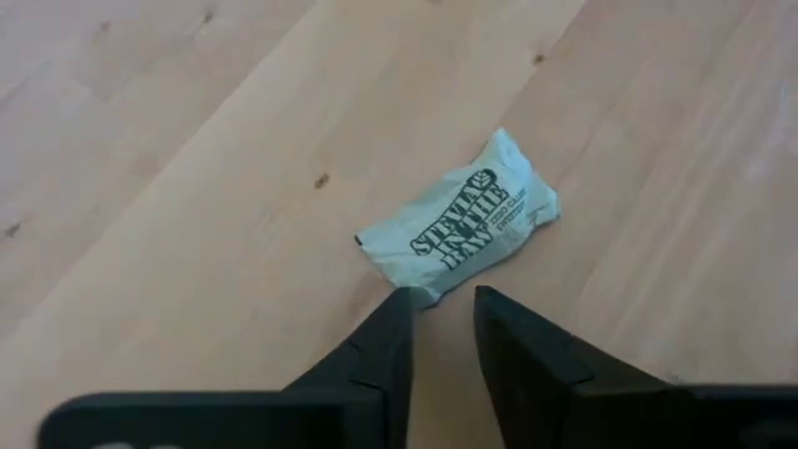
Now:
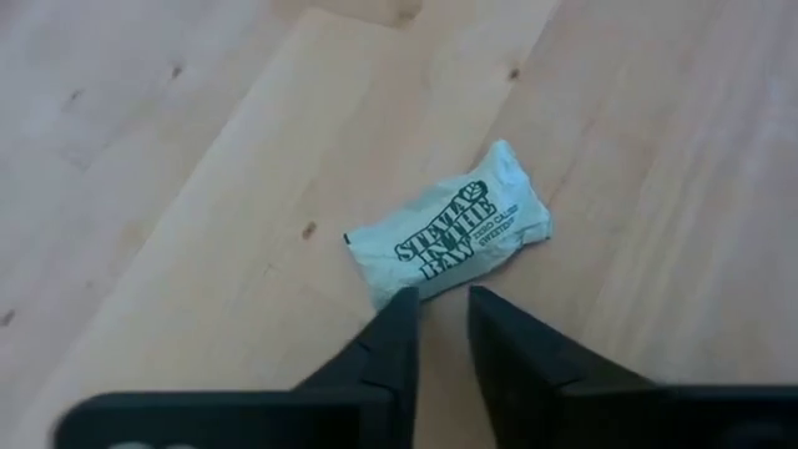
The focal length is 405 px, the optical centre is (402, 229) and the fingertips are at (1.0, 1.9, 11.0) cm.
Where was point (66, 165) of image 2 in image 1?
[85, 94]
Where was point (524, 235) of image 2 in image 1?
[536, 216]
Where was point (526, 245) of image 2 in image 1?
[539, 225]
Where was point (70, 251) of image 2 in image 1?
[78, 177]
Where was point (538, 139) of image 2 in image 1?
[553, 123]
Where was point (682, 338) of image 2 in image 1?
[665, 331]
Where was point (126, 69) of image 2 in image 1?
[157, 8]
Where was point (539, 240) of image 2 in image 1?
[550, 219]
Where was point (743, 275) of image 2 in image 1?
[733, 277]
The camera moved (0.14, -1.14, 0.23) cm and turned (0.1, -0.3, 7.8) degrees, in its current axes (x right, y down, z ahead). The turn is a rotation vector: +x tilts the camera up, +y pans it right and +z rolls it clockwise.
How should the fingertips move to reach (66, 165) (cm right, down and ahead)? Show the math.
In image 1: (85, 94)
Lens distortion: small
With the camera's turn undone = (85, 94) rotated by (-0.1, 0.3, -7.8) degrees = (73, 139)
Shift in y = 139 - 165 = -26 px
Pixels from centre = 139 - 229 = -90 px
Depth = (focal length * move down - pixels from centre * move ahead) / shift = (405 * (-1.14) - (-90) * 0.23) / (-26) = (-461.7 - (-20.7)) / (-26) = -441 / (-26) = 17.0 cm
Right of the camera: about -14.3 cm
Down from the camera: about -2.7 cm
From the fingertips = (right, down, depth) - fingertips = (-14.3, -2.7, 17.0) - (1.0, 1.9, 11.0) = (-15.3, -4.6, 6.0) cm
Between the fingers? no
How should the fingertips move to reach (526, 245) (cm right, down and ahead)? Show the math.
In image 1: (539, 225)
Lens distortion: small
With the camera's turn undone = (539, 225) rotated by (-0.1, 0.3, -7.8) degrees = (540, 207)
Shift in y = 207 - 245 = -38 px
Pixels from centre = 207 - 229 = -22 px
Depth = (focal length * move down - pixels from centre * move ahead) / shift = (405 * (-1.14) - (-22) * 0.23) / (-38) = (-461.7 - (-5.06)) / (-38) = -456.64 / (-38) = 12.0 cm
Right of the camera = (x - centre x) * depth / focal length = (526 - 402) * 12.0 / 405 = 3.7 cm
Down from the camera = (y - centre y) * depth / focal length = (245 - 229) * 12.0 / 405 = 0.5 cm
From the fingertips = (right, down, depth) - fingertips = (3.7, 0.5, 12.0) - (1.0, 1.9, 11.0) = (2.7, -1.4, 1.0) cm
Between the fingers? maybe
